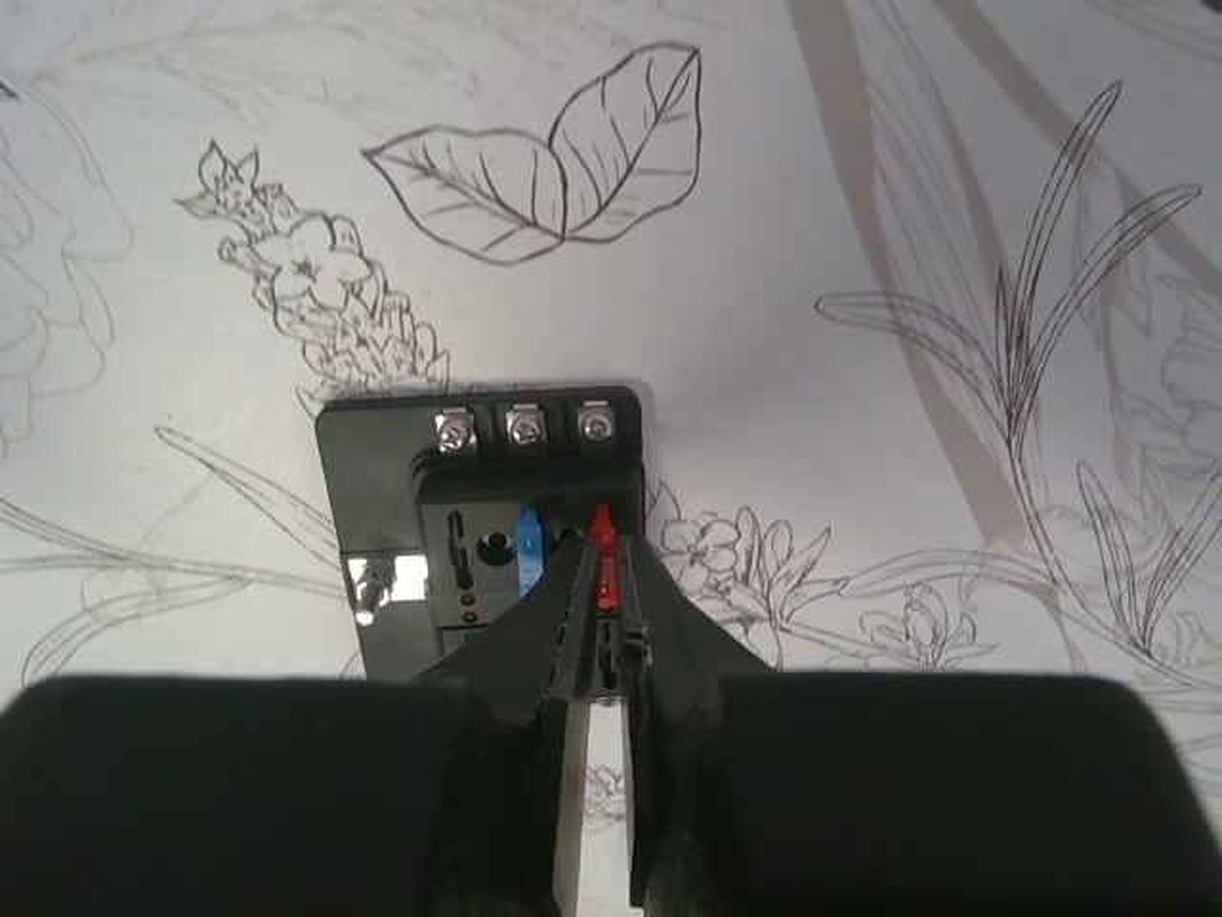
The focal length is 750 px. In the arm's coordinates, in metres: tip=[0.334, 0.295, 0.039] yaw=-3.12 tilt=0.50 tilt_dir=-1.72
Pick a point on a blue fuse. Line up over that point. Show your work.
Blue fuse: at (527, 535)
Where the gripper would land: (585, 528)
Error right in the image: about -0.012 m
Error up in the image: about -0.001 m
Image right, in the arm's axes = (cos(yaw), sin(yaw)) = (cos(-3.12), sin(-3.12)) = (-1.000, -0.022)
Image up, in the arm's axes = (-sin(yaw), cos(yaw)) = (0.022, -1.000)
Move = error right * image right + error up * image up = -0.012 * (-1.000, -0.022) + (-0.001) * (0.022, -1.000) = (0.012, 0.001) m
Goal = tip + move = (0.334, 0.295) + (0.012, 0.001) = (0.346, 0.296) m
Length of the move = sqrt(0.012^2 + 0.001^2) = 0.012 m
Already lined up (within 0.02 m)? 0.012 < 0.02, so yes
